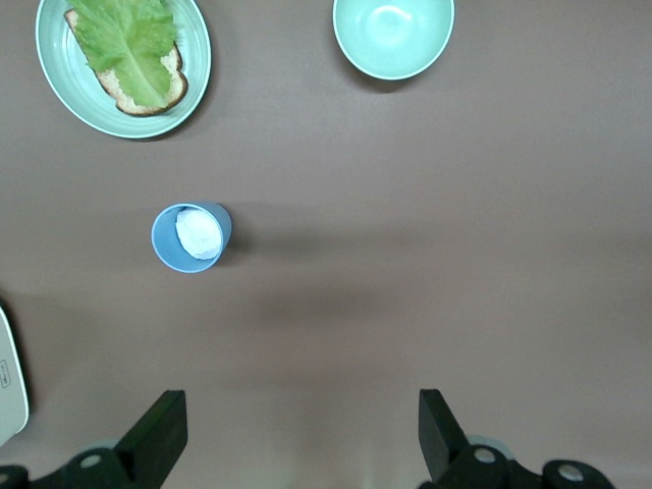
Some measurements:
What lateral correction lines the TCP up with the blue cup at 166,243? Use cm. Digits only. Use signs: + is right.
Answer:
-18.1
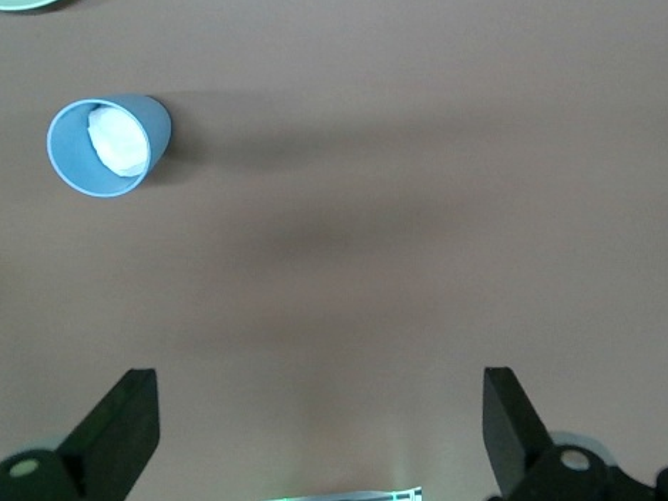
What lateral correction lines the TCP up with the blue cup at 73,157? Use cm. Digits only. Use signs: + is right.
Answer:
-22.5
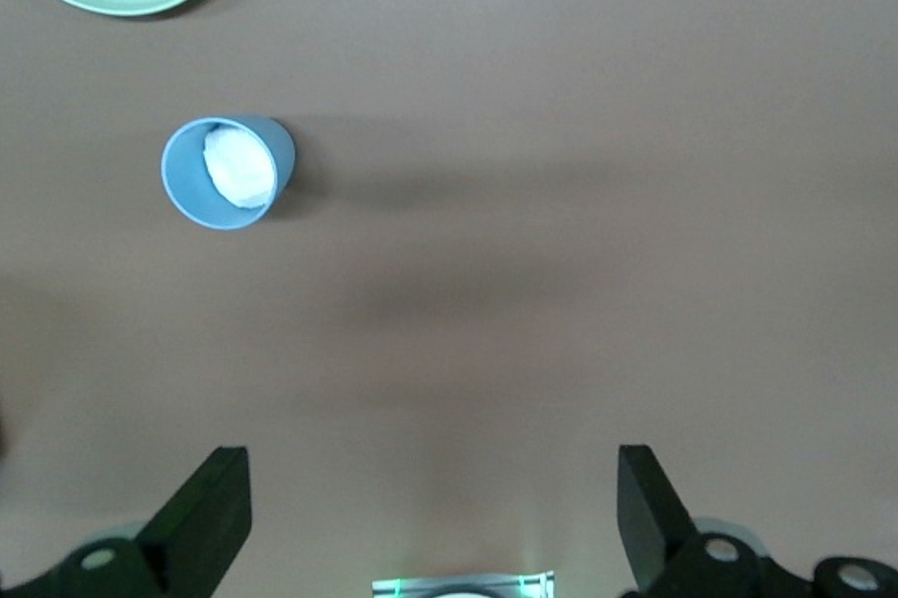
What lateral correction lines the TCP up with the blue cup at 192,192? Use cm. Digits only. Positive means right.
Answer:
-19.8
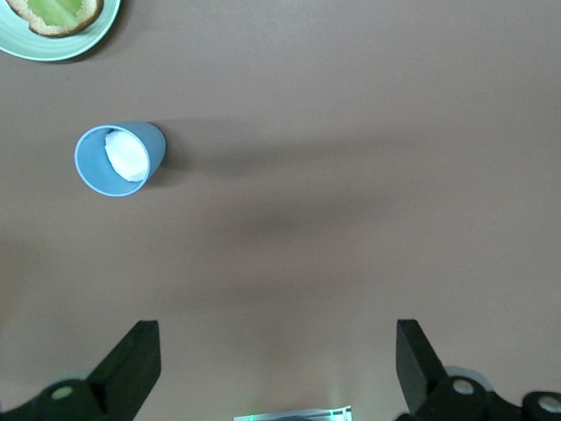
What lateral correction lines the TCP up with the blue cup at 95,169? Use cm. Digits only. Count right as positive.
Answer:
-22.8
